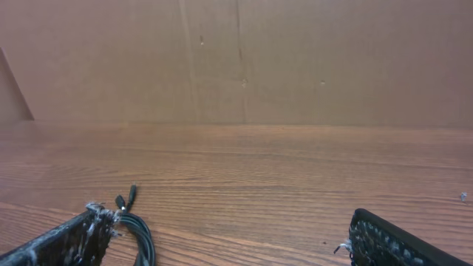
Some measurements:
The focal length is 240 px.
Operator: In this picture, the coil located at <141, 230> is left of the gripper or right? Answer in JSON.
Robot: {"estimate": "left"}
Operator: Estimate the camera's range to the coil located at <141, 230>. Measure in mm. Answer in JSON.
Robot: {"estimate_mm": 319}
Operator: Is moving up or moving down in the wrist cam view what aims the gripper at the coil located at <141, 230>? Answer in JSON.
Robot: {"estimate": "down"}
